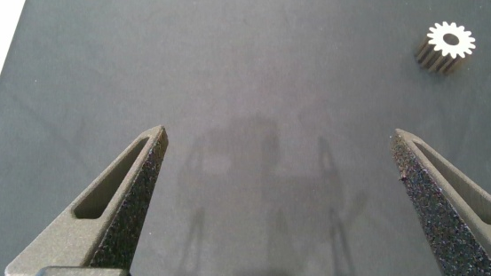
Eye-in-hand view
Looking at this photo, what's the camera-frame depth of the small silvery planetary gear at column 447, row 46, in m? About 0.255 meters.
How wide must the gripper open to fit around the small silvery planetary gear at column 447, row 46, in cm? Probably around 3.9 centimeters.
